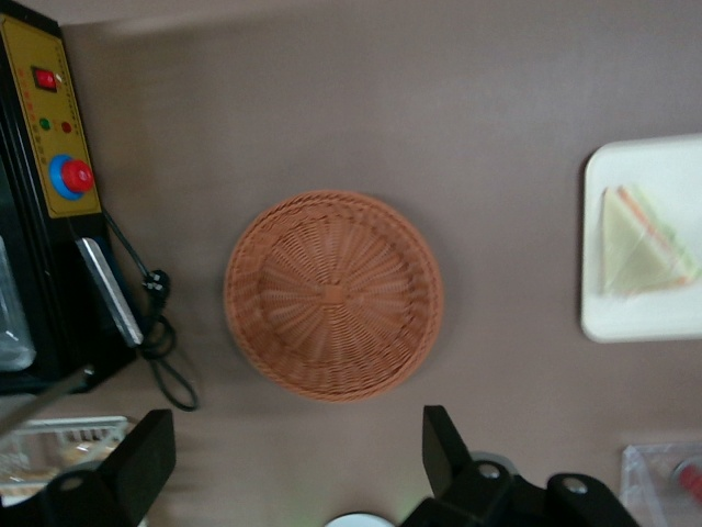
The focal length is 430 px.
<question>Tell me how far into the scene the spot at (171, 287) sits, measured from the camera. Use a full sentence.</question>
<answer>In camera coordinates, the spot at (171, 287) has a depth of 63.2 cm.</answer>
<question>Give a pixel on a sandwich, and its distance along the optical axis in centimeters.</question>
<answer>(642, 243), 55.9 cm</answer>
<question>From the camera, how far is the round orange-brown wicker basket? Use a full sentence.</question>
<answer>From the lens, the round orange-brown wicker basket is about 60.4 cm away.</answer>
